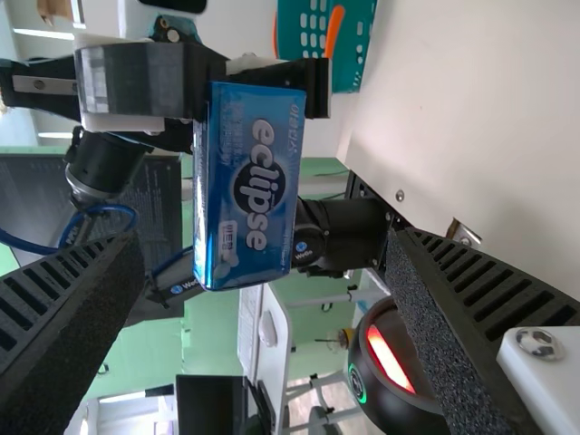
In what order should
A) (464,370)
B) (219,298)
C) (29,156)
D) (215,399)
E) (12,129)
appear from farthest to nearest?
(12,129) → (219,298) → (215,399) → (29,156) → (464,370)

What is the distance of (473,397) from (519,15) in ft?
1.03

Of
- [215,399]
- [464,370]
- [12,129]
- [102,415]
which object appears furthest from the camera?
[102,415]

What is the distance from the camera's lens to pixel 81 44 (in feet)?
0.42

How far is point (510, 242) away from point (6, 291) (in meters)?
0.32

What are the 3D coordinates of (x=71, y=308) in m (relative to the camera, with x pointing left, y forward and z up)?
(0.047, 0.076, -0.020)

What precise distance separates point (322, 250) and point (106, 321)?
0.35 metres

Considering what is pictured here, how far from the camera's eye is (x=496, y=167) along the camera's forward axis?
297 millimetres

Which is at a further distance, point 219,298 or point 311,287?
point 219,298

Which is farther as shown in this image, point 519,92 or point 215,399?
point 215,399

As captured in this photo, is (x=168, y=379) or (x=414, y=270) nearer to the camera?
(x=414, y=270)

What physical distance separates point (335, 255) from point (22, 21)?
410.2cm

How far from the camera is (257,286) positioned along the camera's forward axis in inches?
39.91

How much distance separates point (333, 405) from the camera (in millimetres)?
1741

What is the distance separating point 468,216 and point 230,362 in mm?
1593

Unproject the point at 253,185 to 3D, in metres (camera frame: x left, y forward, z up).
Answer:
(0.014, 0.131, 0.012)

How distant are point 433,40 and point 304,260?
271 millimetres

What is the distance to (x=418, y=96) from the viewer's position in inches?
15.02

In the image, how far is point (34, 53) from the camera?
11.273 ft

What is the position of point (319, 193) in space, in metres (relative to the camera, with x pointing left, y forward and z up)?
(-0.098, 1.224, 0.081)

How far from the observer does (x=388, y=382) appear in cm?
21.0

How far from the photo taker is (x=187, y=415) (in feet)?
4.29

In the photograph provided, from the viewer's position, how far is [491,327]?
7.1cm
